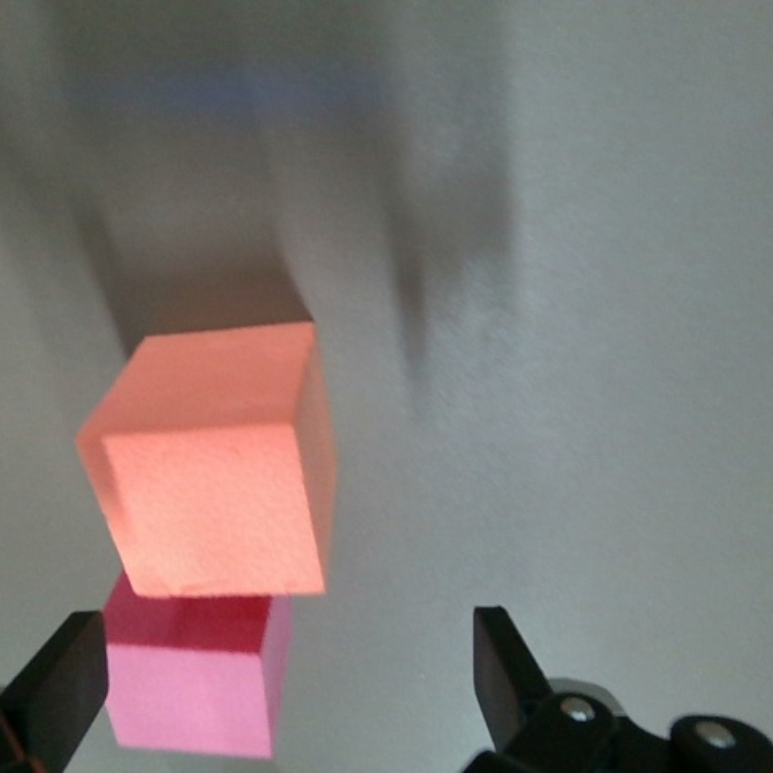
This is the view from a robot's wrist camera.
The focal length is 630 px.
The pink block near x=194, y=664 left of the gripper?
Yes.
Operator here: in the gripper camera, should I jog up or down to aim at the pink block near x=194, y=664?
Camera frame says down.
In the image from the wrist camera, what shift lines the gripper up on the orange block near x=208, y=451 in inches?
0.8 inches to the left and 1.7 inches up.
